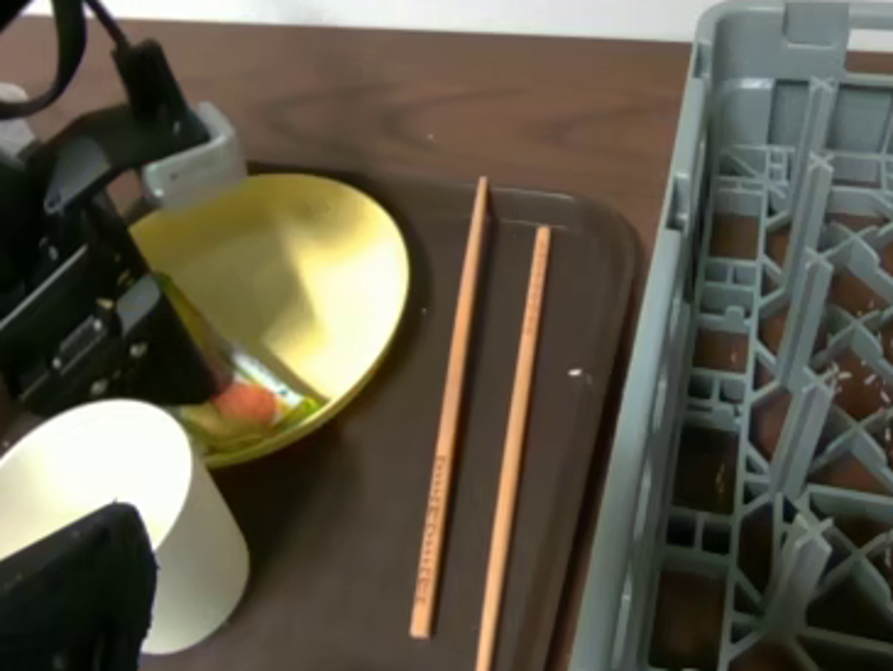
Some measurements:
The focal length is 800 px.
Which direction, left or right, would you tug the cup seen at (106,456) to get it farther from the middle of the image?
Left.

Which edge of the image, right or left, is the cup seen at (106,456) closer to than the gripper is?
Left.

